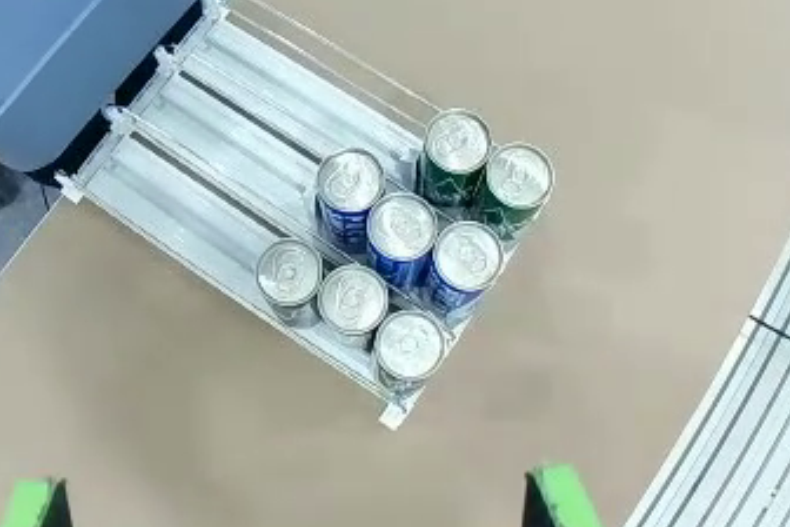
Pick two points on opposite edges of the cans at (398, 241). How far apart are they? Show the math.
Real size ≈ 4.8 cm
Edge pixels: (367, 241), (433, 241)
Apparent size = 433 − 367 = 66 px
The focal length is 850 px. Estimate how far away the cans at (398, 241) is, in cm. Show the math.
Depth = focal length × real size / apparent size = 850 × 4.8 / 66 = 61.8 cm
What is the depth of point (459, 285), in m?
0.596
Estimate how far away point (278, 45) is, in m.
0.812
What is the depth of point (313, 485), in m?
0.703
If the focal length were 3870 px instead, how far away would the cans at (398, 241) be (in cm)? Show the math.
Depth = focal length × real size / apparent size = 3870 × 4.8 / 66 = 281.5 cm
